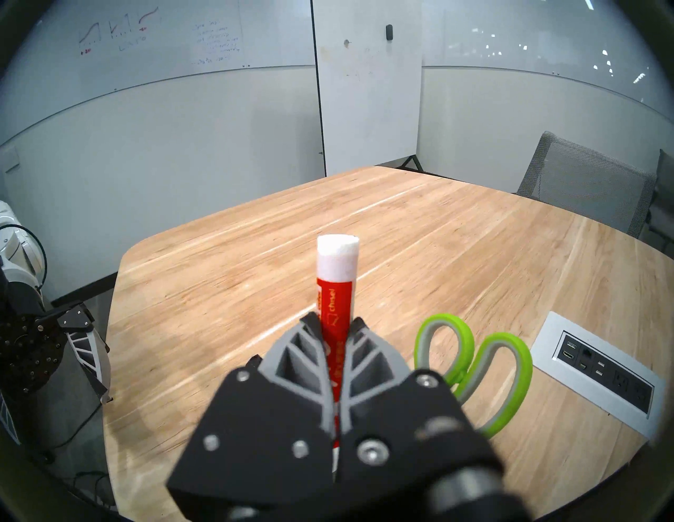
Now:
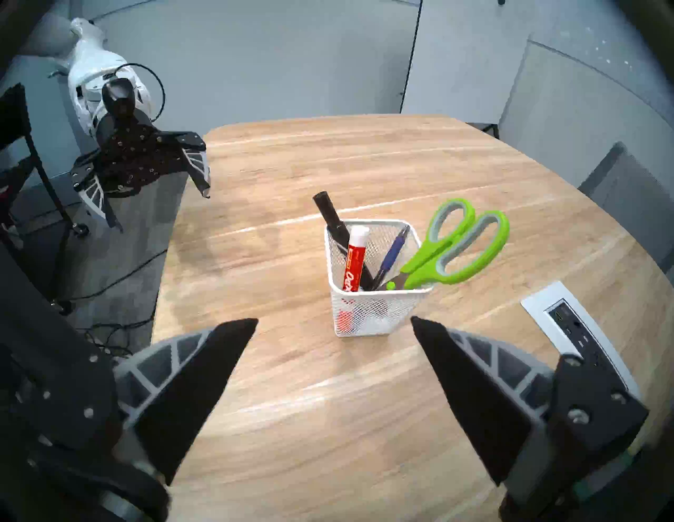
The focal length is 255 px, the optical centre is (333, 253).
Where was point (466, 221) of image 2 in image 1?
[465, 350]
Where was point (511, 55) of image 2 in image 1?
[410, 87]
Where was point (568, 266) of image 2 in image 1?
[551, 289]
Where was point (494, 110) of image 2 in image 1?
[410, 143]
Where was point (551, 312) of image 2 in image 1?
[559, 354]
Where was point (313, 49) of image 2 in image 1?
[226, 132]
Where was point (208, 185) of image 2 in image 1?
[104, 386]
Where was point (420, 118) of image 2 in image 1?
[346, 176]
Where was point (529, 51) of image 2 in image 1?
[425, 75]
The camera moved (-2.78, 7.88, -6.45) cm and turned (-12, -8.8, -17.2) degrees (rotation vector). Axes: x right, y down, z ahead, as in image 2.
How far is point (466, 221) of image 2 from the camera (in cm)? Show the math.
In image 1: (465, 350)
Lens distortion: too large to triangulate
Estimated depth ~ 20.6 cm
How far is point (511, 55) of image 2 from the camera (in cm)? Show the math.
In image 1: (410, 87)
Lens distortion: too large to triangulate
Estimated depth ~ 182.9 cm
